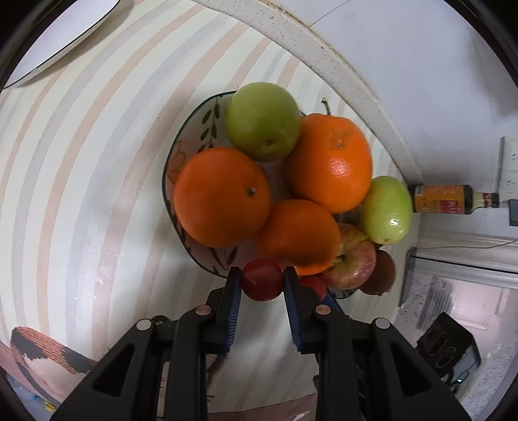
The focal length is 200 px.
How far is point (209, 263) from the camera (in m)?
0.13
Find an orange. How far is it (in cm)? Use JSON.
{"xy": [298, 236], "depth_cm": 12.3}
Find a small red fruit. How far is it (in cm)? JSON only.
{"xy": [262, 283], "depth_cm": 10.5}
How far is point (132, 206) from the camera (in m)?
0.12
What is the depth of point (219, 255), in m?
0.14
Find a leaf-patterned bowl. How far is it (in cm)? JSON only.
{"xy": [181, 155], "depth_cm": 11.8}
